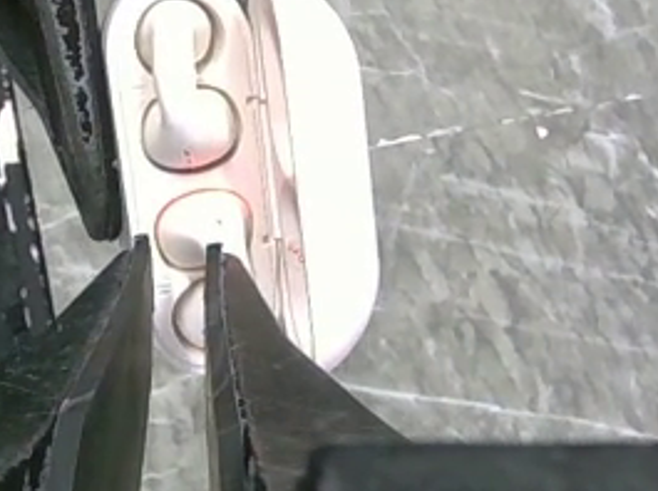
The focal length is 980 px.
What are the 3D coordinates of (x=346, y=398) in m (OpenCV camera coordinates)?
(0.001, 0.014, 0.092)

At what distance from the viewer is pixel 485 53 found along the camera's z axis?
505 millimetres

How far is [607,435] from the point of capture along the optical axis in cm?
49.8

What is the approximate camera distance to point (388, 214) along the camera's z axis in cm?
48.1

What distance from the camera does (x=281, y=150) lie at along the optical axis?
0.15 metres

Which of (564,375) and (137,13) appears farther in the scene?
(564,375)

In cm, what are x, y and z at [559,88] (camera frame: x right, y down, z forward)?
(11.7, -8.2, 51.4)

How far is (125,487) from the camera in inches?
4.76

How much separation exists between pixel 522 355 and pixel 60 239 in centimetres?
22.7

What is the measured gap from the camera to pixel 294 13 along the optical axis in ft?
0.47

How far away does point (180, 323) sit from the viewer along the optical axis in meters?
0.16

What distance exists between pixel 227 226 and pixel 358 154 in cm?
2.4

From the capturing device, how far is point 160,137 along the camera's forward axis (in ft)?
0.48

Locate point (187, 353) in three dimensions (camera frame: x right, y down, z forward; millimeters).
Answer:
(-24, 18, 163)

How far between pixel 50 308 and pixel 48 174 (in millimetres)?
61

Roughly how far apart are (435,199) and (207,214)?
34.1 cm

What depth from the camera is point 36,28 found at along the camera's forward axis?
15.5 centimetres

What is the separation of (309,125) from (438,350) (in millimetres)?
347

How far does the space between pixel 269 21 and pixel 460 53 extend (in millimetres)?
369
